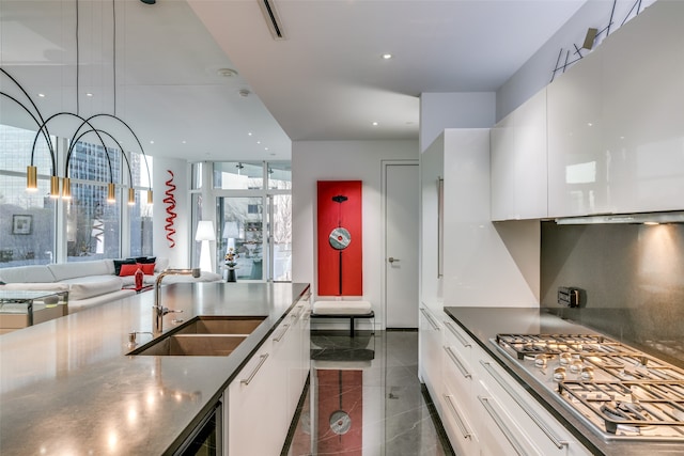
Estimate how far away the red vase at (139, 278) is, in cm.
374.2
